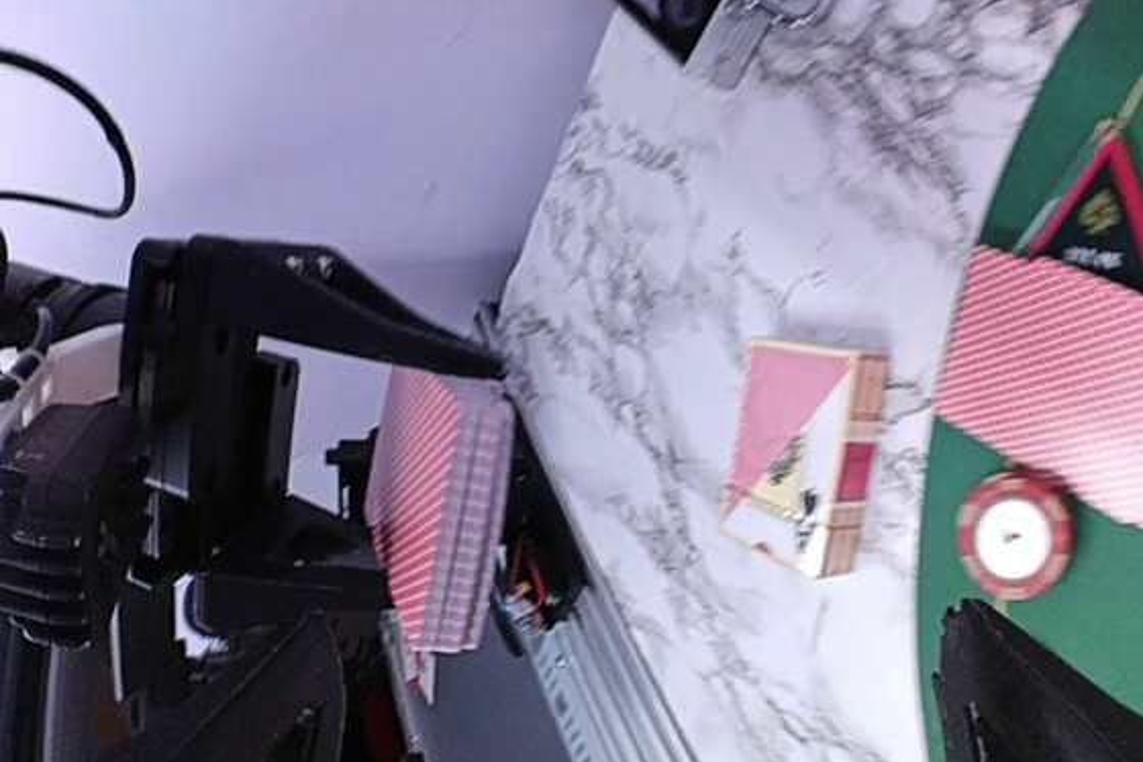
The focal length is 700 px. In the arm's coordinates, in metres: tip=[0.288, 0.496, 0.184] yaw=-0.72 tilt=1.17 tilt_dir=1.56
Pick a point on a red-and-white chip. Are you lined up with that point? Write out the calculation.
Red-and-white chip: pixel (1013, 524)
Going straight down, the gripper lands at: (1087, 553)
Gap right in the picture ≈ -0.022 m
Gap up in the picture ≈ 0.013 m
Picture right, in the arm's axes = (cos(yaw), sin(yaw)) = (cos(-0.72), sin(-0.72)) = (0.752, -0.659)
Picture up, in the arm's axes = (-sin(yaw), cos(yaw)) = (0.659, 0.752)
Move = gap right × picture right + gap up × picture up = -0.022 × (0.752, -0.659) + 0.013 × (0.659, 0.752) = (-0.008, 0.024) m
New position = tip + move = (0.288, 0.496) + (-0.008, 0.024) = (0.280, 0.520) m
Distance to move = √((-0.008)² + 0.024²) = 0.025 m
Lined up (within 0.02 m)? 0.025 ≥ 0.02, so no
